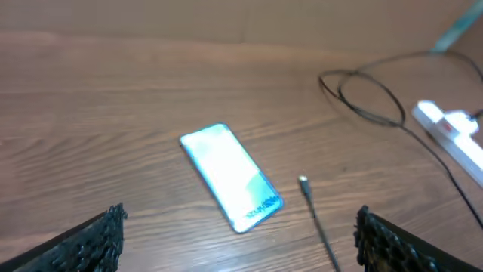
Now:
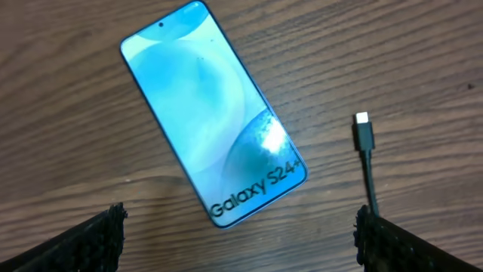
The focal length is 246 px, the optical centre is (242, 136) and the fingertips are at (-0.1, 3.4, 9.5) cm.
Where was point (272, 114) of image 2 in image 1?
[261, 175]
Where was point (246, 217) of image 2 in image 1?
[253, 226]
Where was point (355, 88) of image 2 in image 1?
[296, 167]
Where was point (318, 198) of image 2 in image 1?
[290, 218]
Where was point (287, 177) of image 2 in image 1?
[274, 204]
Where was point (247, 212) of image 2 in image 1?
[254, 223]
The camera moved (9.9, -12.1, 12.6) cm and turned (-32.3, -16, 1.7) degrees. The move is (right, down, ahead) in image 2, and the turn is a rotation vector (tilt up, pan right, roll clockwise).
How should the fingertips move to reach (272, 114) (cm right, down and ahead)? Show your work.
Match in image 1: (261, 175)
Lens distortion: small
Corrected for the turn = (261, 175) rotated by (32.3, 16, -1.7) degrees = (339, 25)
Parallax in y = 25 − 114 = -89 px
Pixels from centre = 25 − 136 = -111 px
Depth = (focal length × move down − pixels from centre × move ahead) ÷ parallax = (246 × (-12.1) − (-111) × 12.6) ÷ (-89) = (-2976.6 − (-1398.6)) ÷ (-89) = -1578 ÷ (-89) = 17.7 cm
Right of the camera = (x − centre x) × depth ÷ focal length = (272 − 242) × 17.7 ÷ 246 = 2.2 cm
Down from the camera = (y − centre y) × depth ÷ focal length = (114 − 136) × 17.7 ÷ 246 = -1.6 cm
From the fingertips = (right, down, depth) − fingertips = (2.2, -1.6, 17.7) − (-0.1, 3.4, 9.5) = (2.3, -5.0, 8.2) cm
Between the fingers? no
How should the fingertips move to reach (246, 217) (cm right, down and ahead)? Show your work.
Match in image 1: (253, 226)
Lens distortion: small
Corrected for the turn = (253, 226) rotated by (32.3, 16, -1.7) degrees = (325, 81)
Parallax in y = 81 − 217 = -136 px
Pixels from centre = 81 − 136 = -55 px
Depth = (focal length × move down − pixels from centre × move ahead) ÷ parallax = (246 × (-12.1) − (-55) × 12.6) ÷ (-136) = (-2976.6 − (-693)) ÷ (-136) = -2283.6 ÷ (-136) = 16.8 cm
Right of the camera = (x − centre x) × depth ÷ focal length = (246 − 242) × 16.8 ÷ 246 = 0.3 cm
Down from the camera = (y − centre y) × depth ÷ focal length = (217 − 136) × 16.8 ÷ 246 = 5.5 cm
From the fingertips = (right, down, depth) − fingertips = (0.3, 5.5, 16.8) − (-0.1, 3.4, 9.5) = (0.4, 2.1, 7.3) cm
Between the fingers? no
